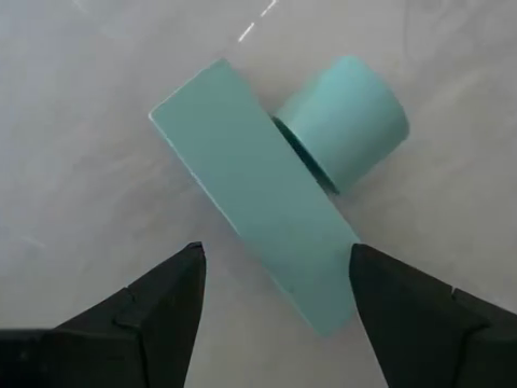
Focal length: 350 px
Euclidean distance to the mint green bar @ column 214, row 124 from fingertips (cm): 4.5
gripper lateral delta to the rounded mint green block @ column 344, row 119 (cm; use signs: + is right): 1.8
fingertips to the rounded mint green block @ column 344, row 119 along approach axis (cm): 0.7
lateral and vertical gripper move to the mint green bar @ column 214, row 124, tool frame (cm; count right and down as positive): (-2.0, -4.0)
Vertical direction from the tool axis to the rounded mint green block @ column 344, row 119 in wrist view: up
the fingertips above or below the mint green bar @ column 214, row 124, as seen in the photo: below
